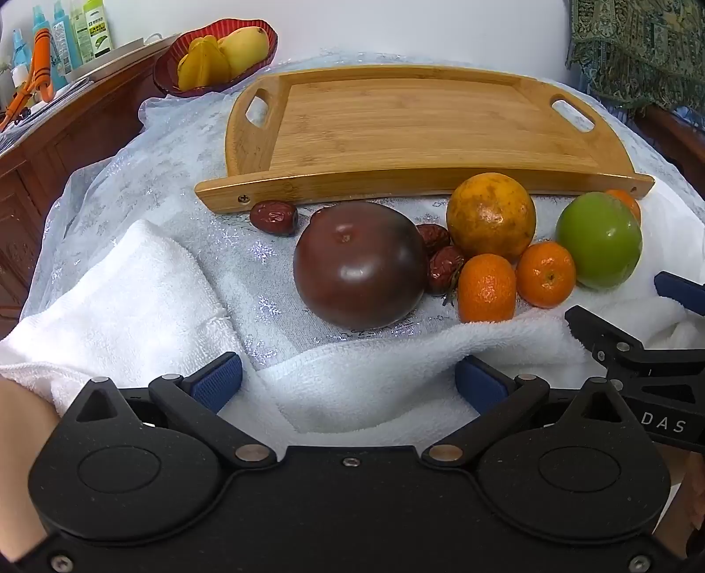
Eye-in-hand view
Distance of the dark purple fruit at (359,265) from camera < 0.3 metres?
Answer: Yes
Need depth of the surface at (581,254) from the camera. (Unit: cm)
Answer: Approx. 15.0 centimetres
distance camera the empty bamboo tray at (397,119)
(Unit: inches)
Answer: Approx. 10.8 inches
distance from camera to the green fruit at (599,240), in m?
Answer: Approx. 0.140 metres
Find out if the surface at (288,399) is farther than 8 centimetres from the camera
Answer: Yes
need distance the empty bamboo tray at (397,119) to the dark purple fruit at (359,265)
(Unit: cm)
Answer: Approx. 19.9 centimetres
